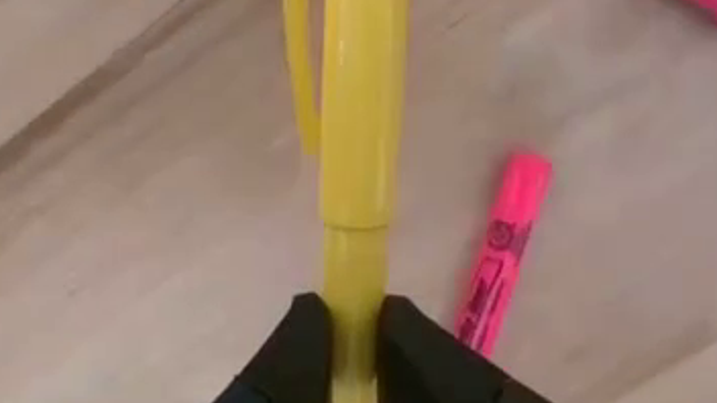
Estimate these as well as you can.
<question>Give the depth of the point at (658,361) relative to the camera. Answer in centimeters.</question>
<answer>16.6</answer>
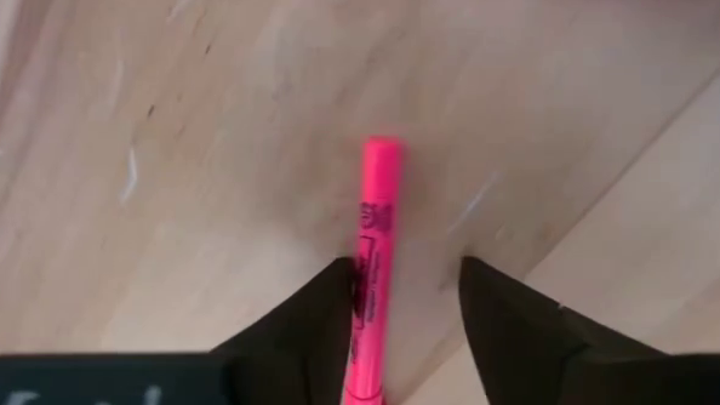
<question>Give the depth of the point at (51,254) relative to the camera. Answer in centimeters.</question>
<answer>10.6</answer>
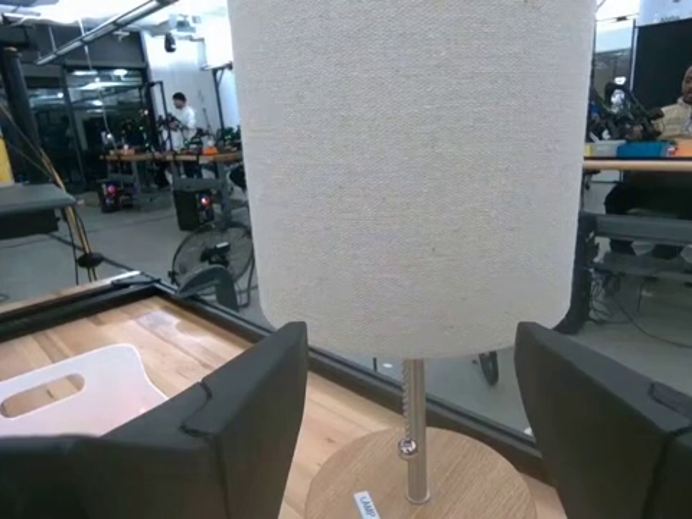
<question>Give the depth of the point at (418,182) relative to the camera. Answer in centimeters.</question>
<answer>17.8</answer>
